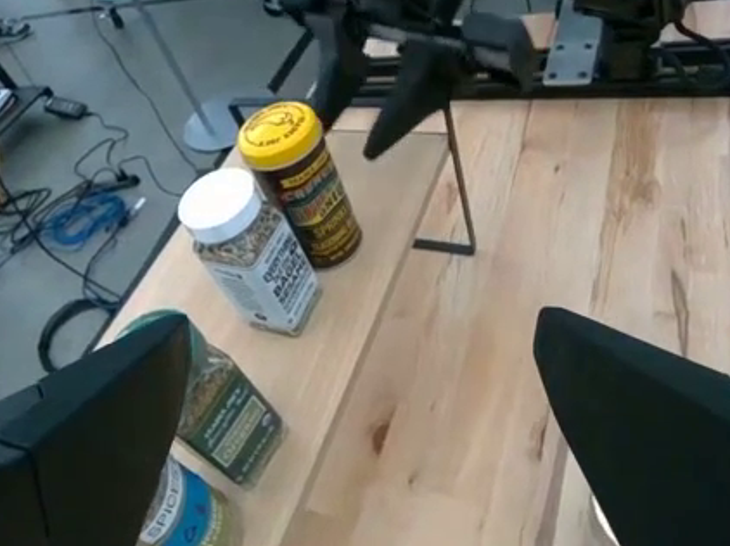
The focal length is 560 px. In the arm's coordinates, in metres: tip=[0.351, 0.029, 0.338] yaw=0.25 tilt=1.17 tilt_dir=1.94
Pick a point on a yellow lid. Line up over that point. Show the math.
Yellow lid: at (282, 130)
Where the gripper would land: below the picture
Offset right in the picture ≈ -0.053 m
Offset up in the picture ≈ 0.214 m
Picture right, in the arm's axes = (cos(yaw), sin(yaw)) = (cos(0.25), sin(0.25)) = (0.969, 0.247)
Picture up, in the arm's axes = (-sin(yaw), cos(yaw)) = (-0.247, 0.969)
Move = offset right × picture right + offset up × picture up = -0.053 × (0.969, 0.247) + 0.214 × (-0.247, 0.969) = (-0.104, 0.194) m
Target = tip + move = (0.351, 0.029) + (-0.104, 0.194) = (0.247, 0.223) m
Length of the move = √((-0.104)² + 0.194²) = 0.220 m
Lined up already (within 0.02 m)? 0.220 ≥ 0.02, so no
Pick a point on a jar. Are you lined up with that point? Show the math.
Jar: at (248, 249)
Where the gripper would land: below the picture
Offset right in the picture ≈ -0.080 m
Offset up in the picture ≈ 0.152 m
Picture right, in the arm's axes = (cos(yaw), sin(yaw)) = (cos(0.25), sin(0.25)) = (0.969, 0.247)
Picture up, in the arm's axes = (-sin(yaw), cos(yaw)) = (-0.247, 0.969)
Move = offset right × picture right + offset up × picture up = -0.080 × (0.969, 0.247) + 0.152 × (-0.247, 0.969) = (-0.115, 0.128) m
Target = tip + move = (0.351, 0.029) + (-0.115, 0.128) = (0.236, 0.157) m
Length of the move = √((-0.115)² + 0.128²) = 0.172 m
Lined up (within 0.02 m)? 0.172 ≥ 0.02, so no
